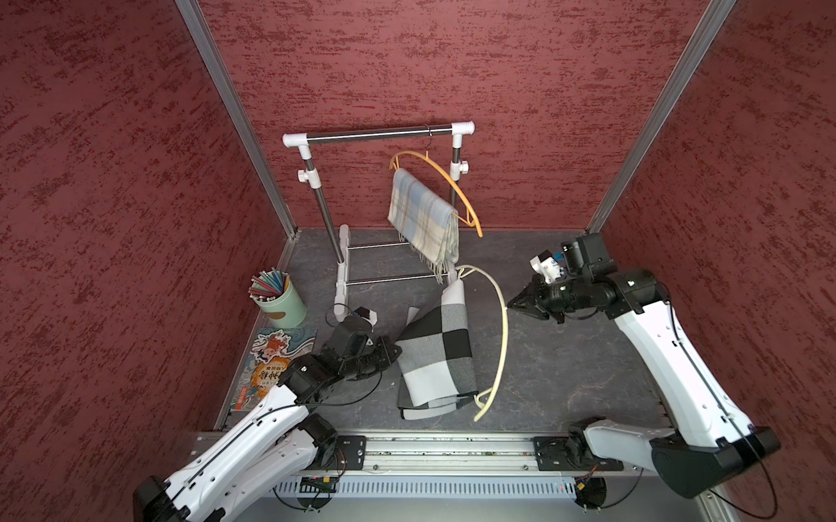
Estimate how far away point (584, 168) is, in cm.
105.9
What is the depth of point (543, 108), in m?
0.901
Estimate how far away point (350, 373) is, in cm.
60.3
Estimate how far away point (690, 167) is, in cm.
81.5
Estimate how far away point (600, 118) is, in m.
0.927
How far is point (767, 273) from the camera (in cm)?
62.8
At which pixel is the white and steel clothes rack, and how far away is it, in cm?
(338, 239), 115.5 cm
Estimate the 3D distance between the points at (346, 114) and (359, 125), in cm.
4.6
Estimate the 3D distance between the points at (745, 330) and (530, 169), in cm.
68.2
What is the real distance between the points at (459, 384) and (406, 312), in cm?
35.0
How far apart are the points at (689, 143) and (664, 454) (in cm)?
76.9
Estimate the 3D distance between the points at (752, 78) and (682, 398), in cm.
70.2
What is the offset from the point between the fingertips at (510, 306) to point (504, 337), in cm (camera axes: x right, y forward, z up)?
-1.8, -2.8, -6.2
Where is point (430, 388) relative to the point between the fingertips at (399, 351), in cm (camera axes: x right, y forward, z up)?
7.5, -2.6, -7.8
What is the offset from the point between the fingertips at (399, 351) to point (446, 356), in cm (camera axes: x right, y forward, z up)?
11.4, -3.3, -0.2
